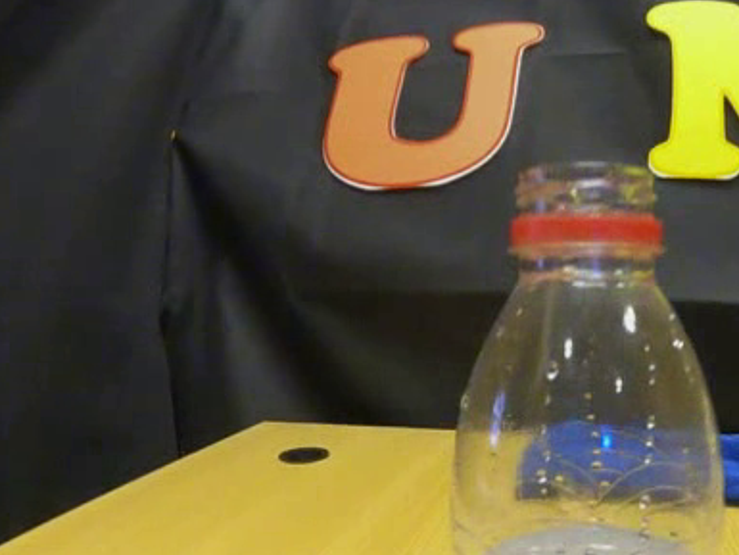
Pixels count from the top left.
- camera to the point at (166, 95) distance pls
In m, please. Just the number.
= 0.897
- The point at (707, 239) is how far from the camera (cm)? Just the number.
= 58.3
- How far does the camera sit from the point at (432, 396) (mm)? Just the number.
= 711
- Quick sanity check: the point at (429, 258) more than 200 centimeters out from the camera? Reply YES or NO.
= NO
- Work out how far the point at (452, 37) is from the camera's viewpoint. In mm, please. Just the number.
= 767
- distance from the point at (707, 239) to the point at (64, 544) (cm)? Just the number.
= 67.7
